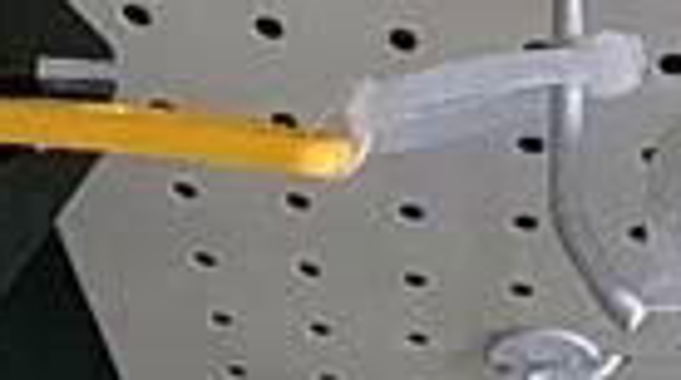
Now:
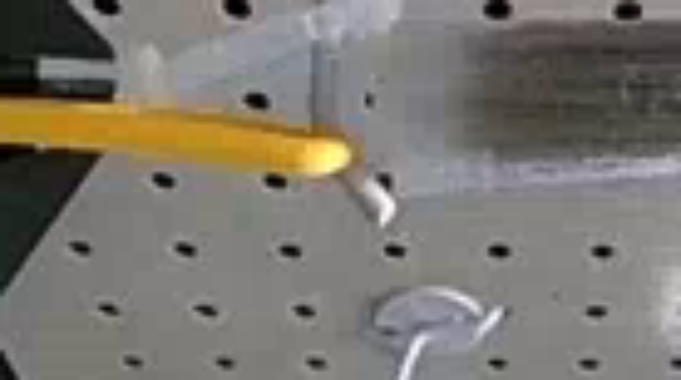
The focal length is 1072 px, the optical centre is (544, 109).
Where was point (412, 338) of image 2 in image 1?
[525, 376]
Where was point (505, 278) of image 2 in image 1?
hidden
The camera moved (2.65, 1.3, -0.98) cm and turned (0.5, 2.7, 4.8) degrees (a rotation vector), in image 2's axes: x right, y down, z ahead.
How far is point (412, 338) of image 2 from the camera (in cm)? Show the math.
Same point in image 1: (525, 376)
Lens distortion: small
Corrected for the turn = (525, 376) rotated by (-0.5, -2.7, -4.8) degrees = (497, 389)
Shift in x = 497 − 412 = 85 px
Pixels from centre = 497 − 544 = -47 px
Depth = (focal length × move right − pixels from centre × move ahead) / shift = (1072 × 2.65 − (-47) × (-0.98)) / 85 = (2840.8 − 46.06) / 85 = 2794.74 / 85 = 32.9 cm
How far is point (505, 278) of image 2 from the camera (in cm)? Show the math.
Same point in image 1: hidden, so can't triangulate
Depth ≈ 31.0 cm
